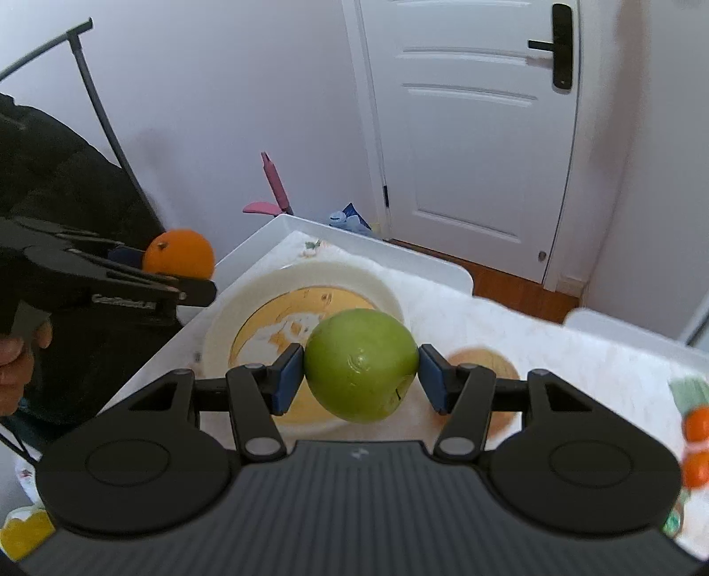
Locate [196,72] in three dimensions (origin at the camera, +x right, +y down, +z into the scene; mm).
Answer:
(-408, -504, 648)

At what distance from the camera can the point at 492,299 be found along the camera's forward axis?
1289mm

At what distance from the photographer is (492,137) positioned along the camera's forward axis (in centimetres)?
101.4

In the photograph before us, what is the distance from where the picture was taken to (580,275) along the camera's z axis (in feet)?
3.71

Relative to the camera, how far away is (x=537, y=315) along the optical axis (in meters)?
1.19

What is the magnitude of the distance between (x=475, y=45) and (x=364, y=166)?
2.316ft

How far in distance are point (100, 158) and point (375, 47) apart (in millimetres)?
990

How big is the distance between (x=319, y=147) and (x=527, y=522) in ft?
3.95

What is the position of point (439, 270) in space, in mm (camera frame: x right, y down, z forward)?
(85, -2, 340)

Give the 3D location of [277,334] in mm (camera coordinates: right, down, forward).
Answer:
(-83, 64, 332)

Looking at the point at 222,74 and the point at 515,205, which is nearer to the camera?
the point at 222,74

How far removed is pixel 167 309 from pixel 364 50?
4.070 ft

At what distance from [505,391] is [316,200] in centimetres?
117.1

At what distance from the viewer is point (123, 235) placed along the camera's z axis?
1.724 feet

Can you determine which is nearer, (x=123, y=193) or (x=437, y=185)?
(x=123, y=193)

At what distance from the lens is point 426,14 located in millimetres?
832

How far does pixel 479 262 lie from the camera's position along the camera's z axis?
1.42 meters

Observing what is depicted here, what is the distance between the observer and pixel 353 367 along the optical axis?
11.7 cm

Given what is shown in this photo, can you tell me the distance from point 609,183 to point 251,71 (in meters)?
1.17

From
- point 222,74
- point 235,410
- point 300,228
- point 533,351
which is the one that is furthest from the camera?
point 222,74

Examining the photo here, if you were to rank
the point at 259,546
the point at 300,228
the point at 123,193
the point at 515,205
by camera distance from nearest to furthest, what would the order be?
the point at 259,546 < the point at 300,228 < the point at 123,193 < the point at 515,205

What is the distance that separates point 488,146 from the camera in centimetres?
104.8

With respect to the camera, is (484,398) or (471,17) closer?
(484,398)
